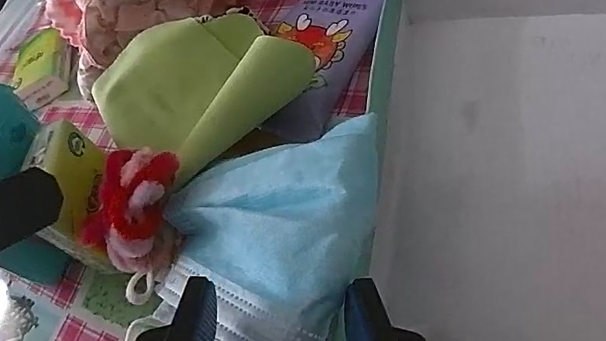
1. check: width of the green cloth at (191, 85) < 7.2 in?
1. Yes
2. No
1.
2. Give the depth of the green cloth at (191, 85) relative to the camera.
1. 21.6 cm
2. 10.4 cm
1.
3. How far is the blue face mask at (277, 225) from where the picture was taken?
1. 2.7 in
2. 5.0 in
2.
